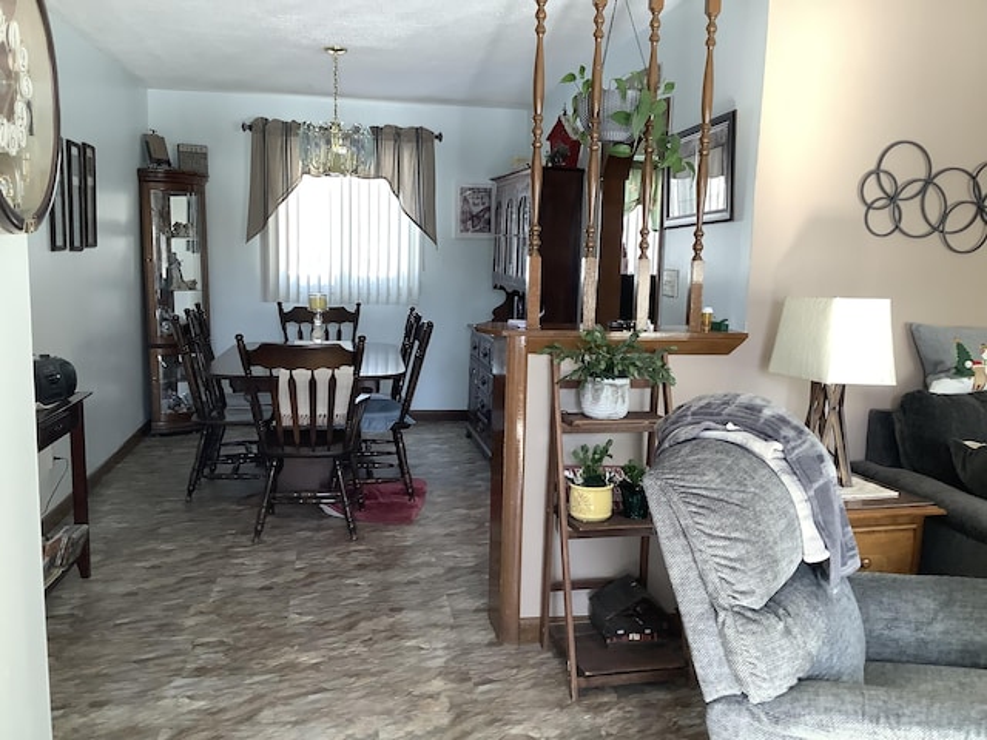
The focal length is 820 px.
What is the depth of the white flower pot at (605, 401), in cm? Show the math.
Endpoints: (579, 399), (629, 399)
True size ≈ 15.4 cm
Apparent size = 629 − 579 = 50 px
Depth = focal length × true size / apparent size = 820 × 15.4 / 50 = 252.6 cm
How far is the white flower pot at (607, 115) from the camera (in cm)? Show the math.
Endpoints: (574, 105), (636, 105)
True size ≈ 22.7 cm
Apparent size = 636 − 574 = 62 px
Depth = focal length × true size / apparent size = 820 × 22.7 / 62 = 300.2 cm
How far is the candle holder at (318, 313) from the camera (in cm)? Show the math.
Endpoints: (317, 293), (317, 343)
True size ≈ 31.5 cm
Apparent size = 343 − 293 = 50 px
Depth = focal length × true size / apparent size = 820 × 31.5 / 50 = 516.6 cm
